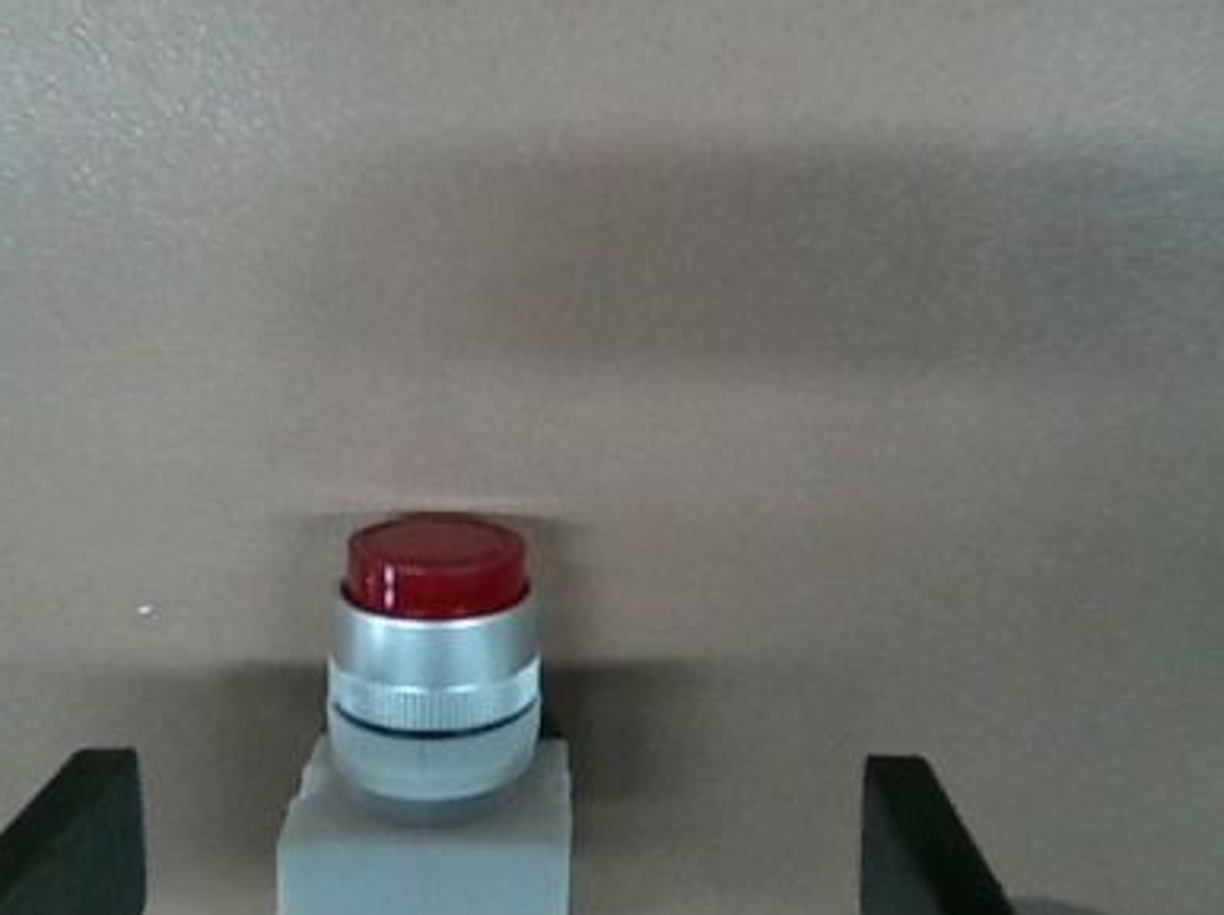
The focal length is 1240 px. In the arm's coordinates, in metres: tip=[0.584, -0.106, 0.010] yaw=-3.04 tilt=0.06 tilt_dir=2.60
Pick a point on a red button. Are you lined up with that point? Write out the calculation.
Red button: at (433, 767)
Going straight down, the gripper lands at: (501, 825)
Gap right in the picture ≈ -0.008 m
Gap up in the picture ≈ 0.013 m
Picture right, in the arm's axes = (cos(yaw), sin(yaw)) = (cos(-3.04), sin(-3.04)) = (-0.995, -0.101)
Picture up, in the arm's axes = (-sin(yaw), cos(yaw)) = (0.101, -0.995)
Move = gap right · picture right + gap up · picture up = -0.008 · (-0.995, -0.101) + 0.013 · (0.101, -0.995) = (0.009, -0.012) m
Goal = tip + move = (0.584, -0.106) + (0.009, -0.012) = (0.593, -0.118) m
Distance to move = √(0.009² + (-0.012)²) = 0.015 m
Lined up (within 0.02 m)? 0.015 < 0.02, so yes
